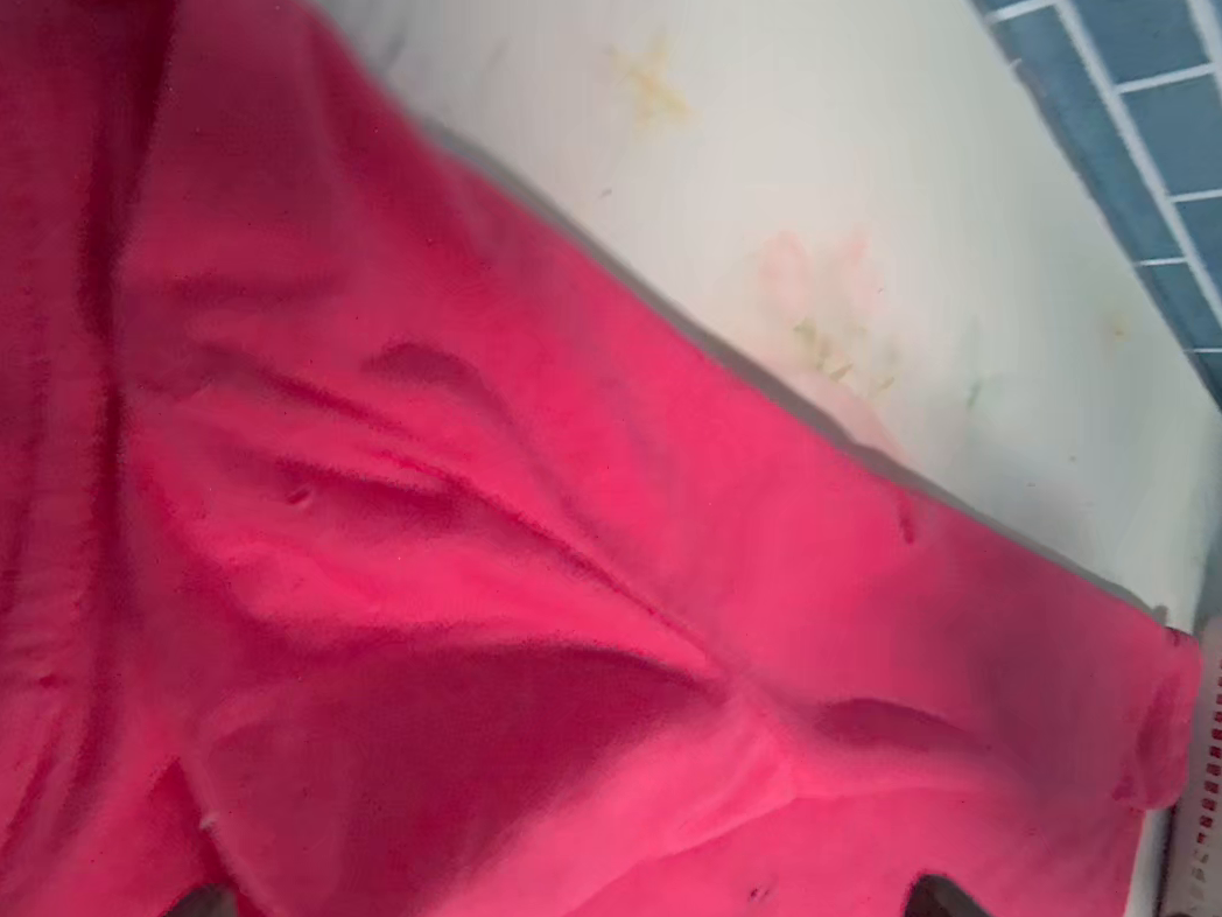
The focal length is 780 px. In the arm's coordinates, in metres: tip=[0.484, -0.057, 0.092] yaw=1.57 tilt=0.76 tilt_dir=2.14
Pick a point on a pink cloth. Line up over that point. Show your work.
Pink cloth: at (378, 604)
Going straight down, the gripper lands at: (353, 751)
Offset right in the image ≈ 0.010 m
Offset up in the image ≈ 0.021 m
Image right, in the arm's axes = (cos(yaw), sin(yaw)) = (cos(1.57), sin(1.57)) = (0.001, 1.000)
Image up, in the arm's axes = (-sin(yaw), cos(yaw)) = (-1.000, 0.001)
Move = offset right × image right + offset up × image up = 0.010 × (0.001, 1.000) + 0.021 × (-1.000, 0.001) = (-0.021, 0.010) m
Goal = tip + move = (0.484, -0.057) + (-0.021, 0.010) = (0.463, -0.047) m
Distance to move = √((-0.021)² + 0.010²) = 0.023 m
Lined up already (within 0.02 m)? 0.023 ≥ 0.02, so no
